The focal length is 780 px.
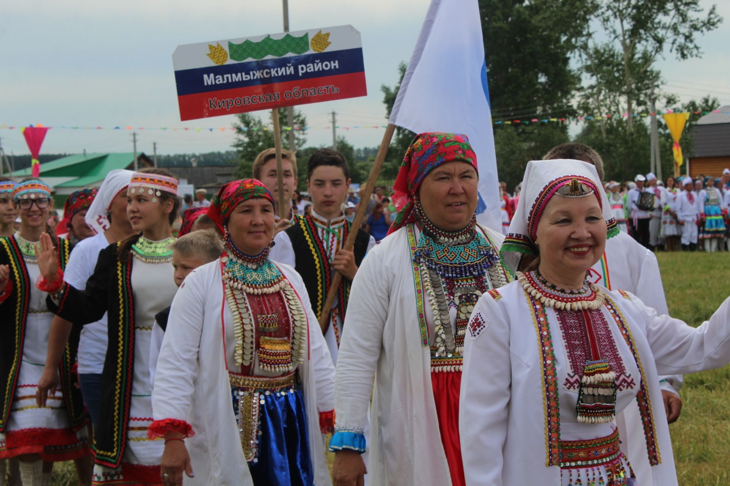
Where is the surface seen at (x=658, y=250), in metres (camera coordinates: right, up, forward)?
(8.17, -0.22, 21.69)

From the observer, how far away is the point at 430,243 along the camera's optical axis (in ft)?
11.2

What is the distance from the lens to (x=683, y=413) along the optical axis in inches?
257

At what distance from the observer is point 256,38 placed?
5.23 m

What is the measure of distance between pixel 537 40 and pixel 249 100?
4303cm

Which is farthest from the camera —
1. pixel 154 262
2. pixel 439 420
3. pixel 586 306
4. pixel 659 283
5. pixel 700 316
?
pixel 700 316

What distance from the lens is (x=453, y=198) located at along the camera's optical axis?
3312 millimetres

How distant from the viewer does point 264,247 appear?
13.0 feet

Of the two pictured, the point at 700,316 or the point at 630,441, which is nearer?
the point at 630,441

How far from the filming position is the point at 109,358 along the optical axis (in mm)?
4848

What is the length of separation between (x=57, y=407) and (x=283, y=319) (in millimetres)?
2652

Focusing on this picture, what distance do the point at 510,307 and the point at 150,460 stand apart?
3.09 metres

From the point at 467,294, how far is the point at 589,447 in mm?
984

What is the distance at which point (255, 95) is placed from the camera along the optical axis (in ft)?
17.5

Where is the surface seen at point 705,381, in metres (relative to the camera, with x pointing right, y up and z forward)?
(3.22, -1.31, 7.35)

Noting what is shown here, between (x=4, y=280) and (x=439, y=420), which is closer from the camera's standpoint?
(x=439, y=420)

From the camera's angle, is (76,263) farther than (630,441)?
Yes

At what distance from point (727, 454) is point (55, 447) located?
476 centimetres

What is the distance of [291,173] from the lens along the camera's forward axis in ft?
19.5

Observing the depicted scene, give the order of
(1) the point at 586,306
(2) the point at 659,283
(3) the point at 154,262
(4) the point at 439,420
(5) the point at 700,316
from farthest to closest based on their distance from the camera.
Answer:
(5) the point at 700,316, (3) the point at 154,262, (2) the point at 659,283, (4) the point at 439,420, (1) the point at 586,306

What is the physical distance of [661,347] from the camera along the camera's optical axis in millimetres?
2639

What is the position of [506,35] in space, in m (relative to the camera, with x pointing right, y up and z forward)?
(8.22, 12.09, 45.34)

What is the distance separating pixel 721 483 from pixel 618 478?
3.03m
